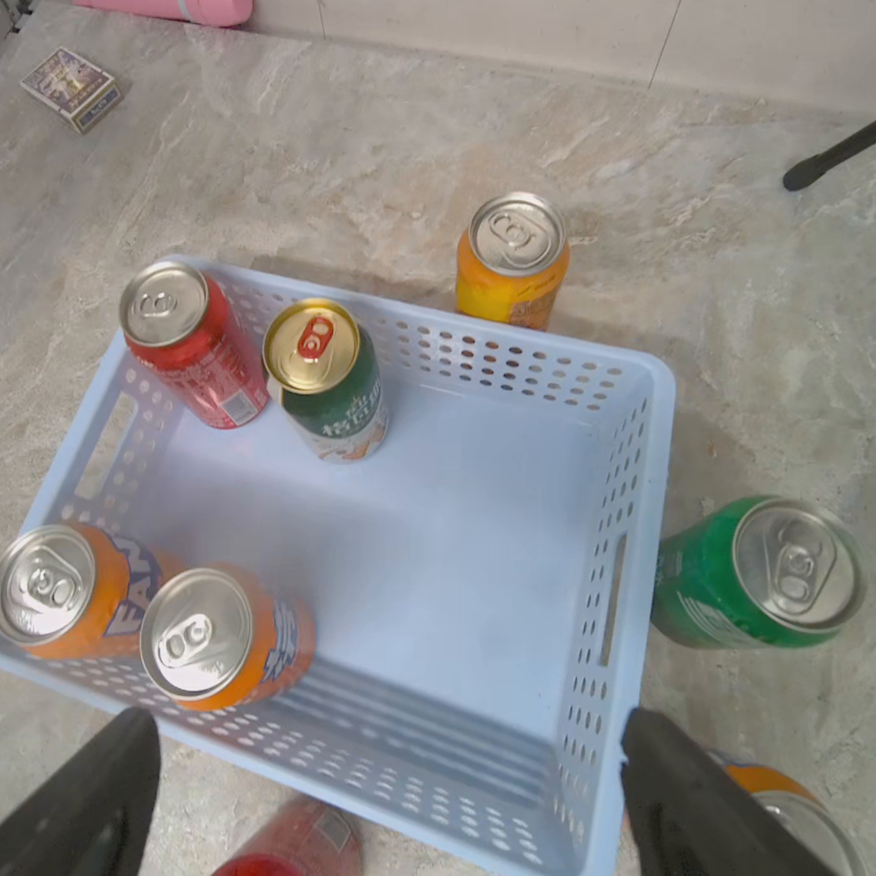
Would a 6 centimetres advance of the TCP along its approach vector fall short of the green can at (758, 577)? True or false?

True.

Lateral shift needed to align the end effector with the green can at (758, 577)? Report lengths in cm. Roughly is fine.

Right 16 centimetres.

